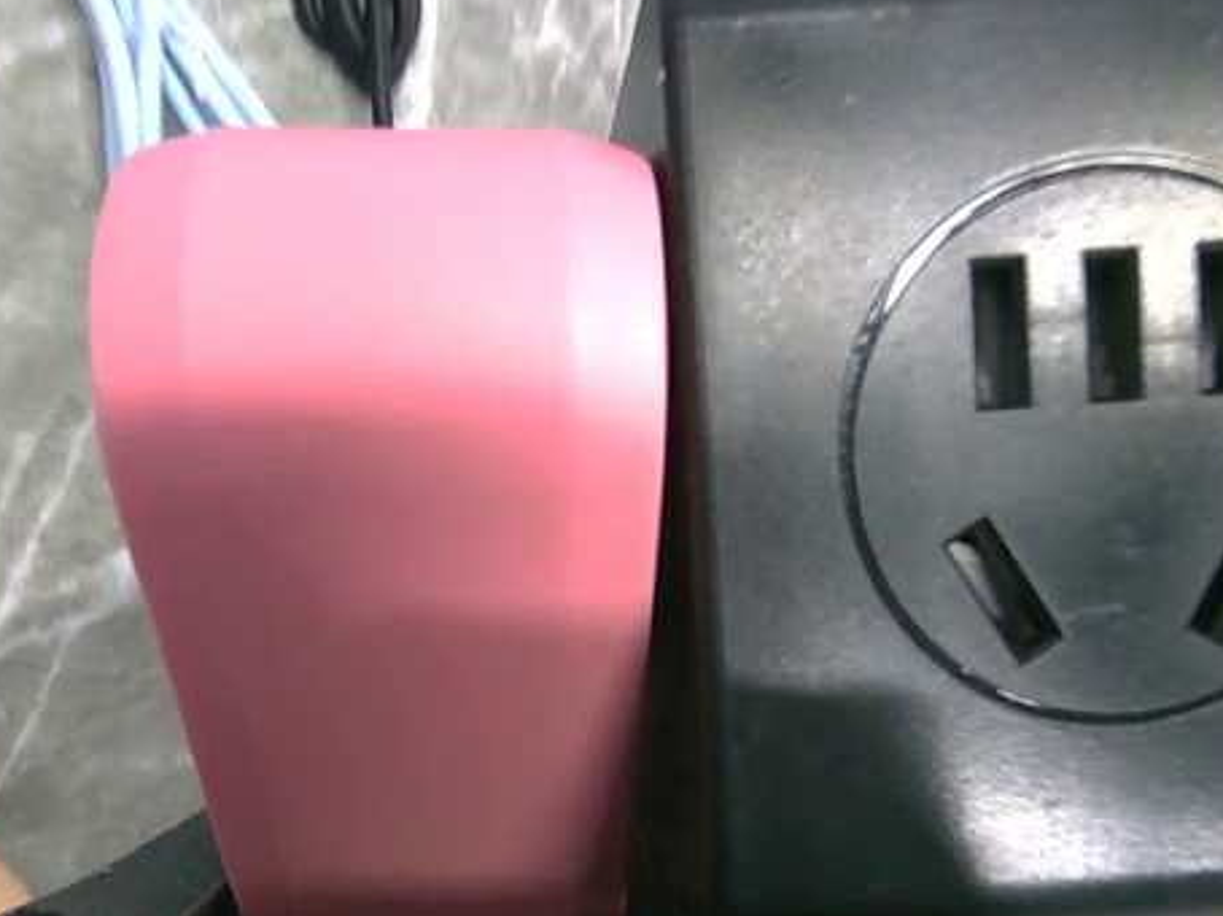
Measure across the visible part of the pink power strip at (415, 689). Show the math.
True size ≈ 3.1 cm
Endpoints: (176, 689), (639, 689)
Size in pixels = 639 - 176 = 463 px
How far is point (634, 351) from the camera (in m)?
0.06
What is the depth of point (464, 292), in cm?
6.0
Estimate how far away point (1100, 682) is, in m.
0.07
